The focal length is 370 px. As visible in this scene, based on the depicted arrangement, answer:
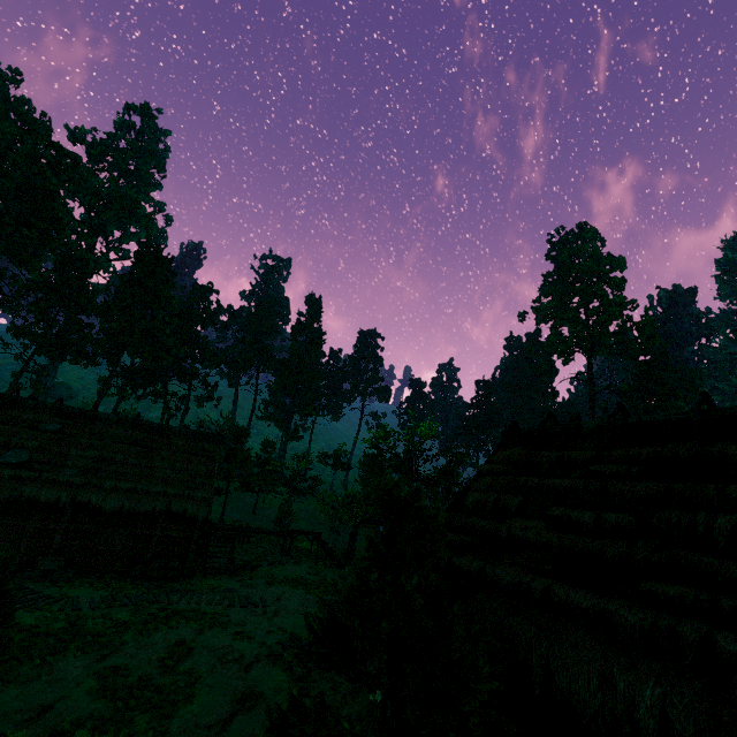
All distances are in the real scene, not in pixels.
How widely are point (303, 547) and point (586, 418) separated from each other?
64.7m

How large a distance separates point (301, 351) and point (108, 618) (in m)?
56.1

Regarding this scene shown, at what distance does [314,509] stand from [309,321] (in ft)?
102

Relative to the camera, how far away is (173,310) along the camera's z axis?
170 ft

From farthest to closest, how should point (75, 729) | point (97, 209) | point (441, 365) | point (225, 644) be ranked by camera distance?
point (441, 365), point (97, 209), point (225, 644), point (75, 729)

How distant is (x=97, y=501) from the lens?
17.9 m

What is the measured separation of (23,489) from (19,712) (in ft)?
37.1

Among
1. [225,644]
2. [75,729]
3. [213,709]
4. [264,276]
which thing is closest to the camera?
[75,729]

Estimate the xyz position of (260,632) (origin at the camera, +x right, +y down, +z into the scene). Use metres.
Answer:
(-4.02, 9.88, 13.77)

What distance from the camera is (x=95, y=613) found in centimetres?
1333

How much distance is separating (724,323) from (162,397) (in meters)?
103

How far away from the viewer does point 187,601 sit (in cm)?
1583

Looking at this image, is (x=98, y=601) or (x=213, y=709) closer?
(x=213, y=709)

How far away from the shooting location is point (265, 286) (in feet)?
242

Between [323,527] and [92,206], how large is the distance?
54.1m

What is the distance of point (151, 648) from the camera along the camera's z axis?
38.1 feet

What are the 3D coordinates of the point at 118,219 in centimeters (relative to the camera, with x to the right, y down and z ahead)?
(-3794, -2259, 5581)

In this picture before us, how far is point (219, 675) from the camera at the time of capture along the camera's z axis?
35.1 ft

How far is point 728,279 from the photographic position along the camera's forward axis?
78.5 metres

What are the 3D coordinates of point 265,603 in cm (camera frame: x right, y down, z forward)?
(-467, 1066, 1669)

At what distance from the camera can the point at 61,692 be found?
30.6 ft

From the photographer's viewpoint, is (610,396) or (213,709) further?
(610,396)
